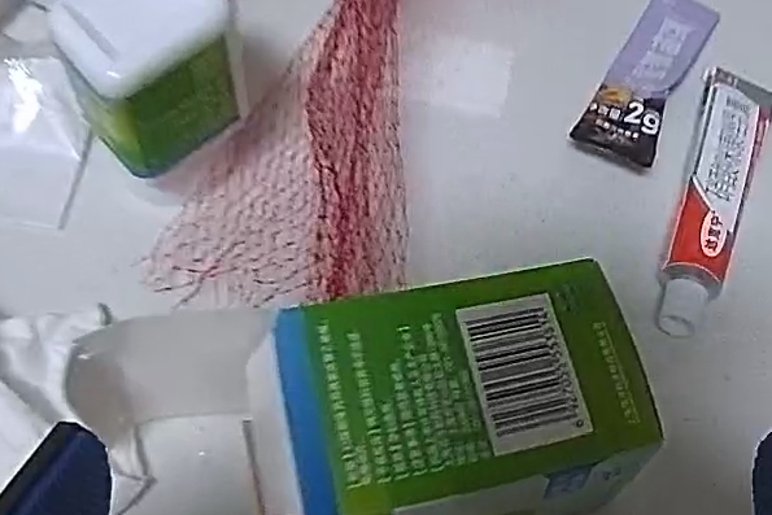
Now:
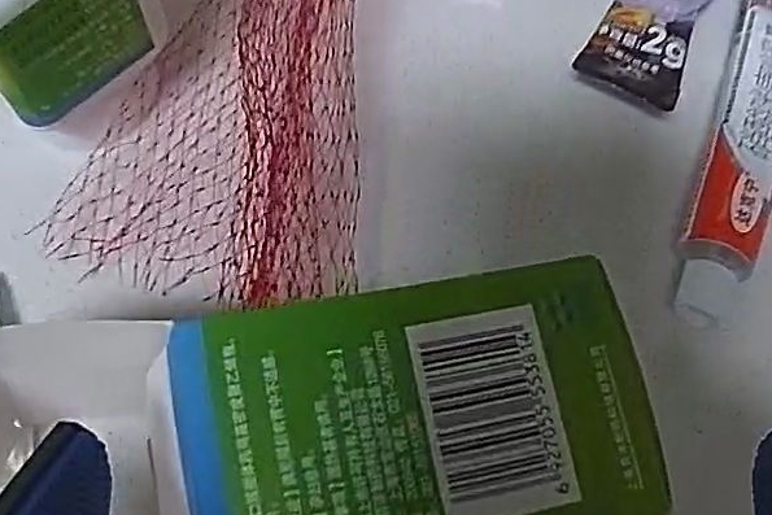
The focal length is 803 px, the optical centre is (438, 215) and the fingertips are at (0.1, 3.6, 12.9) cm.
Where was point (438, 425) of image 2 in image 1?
[484, 378]
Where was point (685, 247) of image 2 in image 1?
[666, 271]
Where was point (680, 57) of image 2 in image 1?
[656, 125]
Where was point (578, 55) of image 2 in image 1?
[573, 127]
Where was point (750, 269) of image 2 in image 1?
[720, 287]
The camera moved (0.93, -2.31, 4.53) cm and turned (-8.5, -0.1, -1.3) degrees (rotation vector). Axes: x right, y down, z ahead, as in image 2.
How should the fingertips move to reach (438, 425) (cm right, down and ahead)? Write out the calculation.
Match in image 1: (484, 378)
Lens distortion: small
Corrected for the turn = (484, 378) rotated by (8.5, 0.1, 1.3) degrees = (482, 258)
Shift in y = 258 − 425 = -167 px
Pixels from centre = 258 − 215 = 43 px
Depth = (focal length × move down − pixels from centre × move ahead) ÷ shift = (803 × (-2.31) − 43 × 4.53) ÷ (-167) = (-1854.93 − 194.79) ÷ (-167) = -2049.72 ÷ (-167) = 12.3 cm
Right of the camera = (x − centre x) × depth ÷ focal length = (438 − 438) × 12.3 ÷ 803 = 0.0 cm
Down from the camera = (y − centre y) × depth ÷ focal length = (425 − 215) × 12.3 ÷ 803 = 3.2 cm
From the fingertips = (right, down, depth) − fingertips = (0.0, 3.2, 12.3) − (0.1, 3.6, 12.9) = (-0.1, -0.4, -0.6) cm
Is that point where the fingertips would close? yes
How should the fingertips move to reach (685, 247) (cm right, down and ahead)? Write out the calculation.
Match in image 1: (666, 271)
Lens distortion: small
Corrected for the turn = (666, 271) rotated by (8.5, 0.1, 1.3) degrees = (668, 157)
Shift in y = 157 − 247 = -90 px
Pixels from centre = 157 − 215 = -58 px
Depth = (focal length × move down − pixels from centre × move ahead) ÷ shift = (803 × (-2.31) − (-58) × 4.53) ÷ (-90) = (-1854.93 − (-262.74)) ÷ (-90) = -1592.19 ÷ (-90) = 17.7 cm
Right of the camera ≈ 5.6 cm
Down from the camera ≈ 0.7 cm
From the fingertips = (right, down, depth) − fingertips = (5.6, 0.7, 17.7) − (0.1, 3.6, 12.9) = (5.5, -2.9, 4.8) cm
Is that point where the fingertips would close? no
